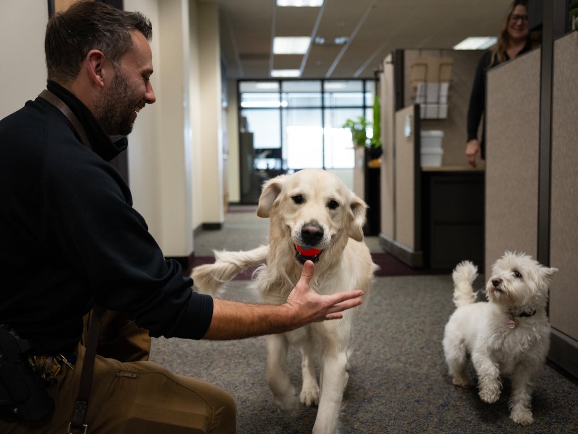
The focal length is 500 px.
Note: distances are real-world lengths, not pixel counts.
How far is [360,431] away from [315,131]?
12605mm

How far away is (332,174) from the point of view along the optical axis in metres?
1.77

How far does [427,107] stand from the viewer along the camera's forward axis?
470 cm

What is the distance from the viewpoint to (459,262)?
4.52m

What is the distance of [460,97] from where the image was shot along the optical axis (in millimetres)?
4870

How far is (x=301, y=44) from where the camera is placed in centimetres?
984

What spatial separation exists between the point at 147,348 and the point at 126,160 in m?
1.85

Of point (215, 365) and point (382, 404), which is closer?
point (382, 404)

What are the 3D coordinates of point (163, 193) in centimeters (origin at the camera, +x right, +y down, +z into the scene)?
(-113, -22, 445)

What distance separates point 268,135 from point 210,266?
40.0ft

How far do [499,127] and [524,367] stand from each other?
4.77 ft

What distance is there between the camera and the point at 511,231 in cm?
264

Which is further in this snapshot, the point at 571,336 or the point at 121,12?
the point at 571,336

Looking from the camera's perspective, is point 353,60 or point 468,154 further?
point 353,60

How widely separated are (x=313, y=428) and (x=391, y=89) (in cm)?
406

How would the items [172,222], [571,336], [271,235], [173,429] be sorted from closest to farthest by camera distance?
[173,429] → [271,235] → [571,336] → [172,222]

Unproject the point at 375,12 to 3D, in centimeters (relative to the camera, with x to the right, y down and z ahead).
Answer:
(138, -325, 792)

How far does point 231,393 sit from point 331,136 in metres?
12.3

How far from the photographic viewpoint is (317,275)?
165 centimetres

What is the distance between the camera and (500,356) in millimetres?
1857

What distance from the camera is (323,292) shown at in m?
1.65

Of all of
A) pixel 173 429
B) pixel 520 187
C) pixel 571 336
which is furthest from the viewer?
pixel 520 187

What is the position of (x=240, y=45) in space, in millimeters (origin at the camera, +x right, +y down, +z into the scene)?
(-961, -3400, 9838)
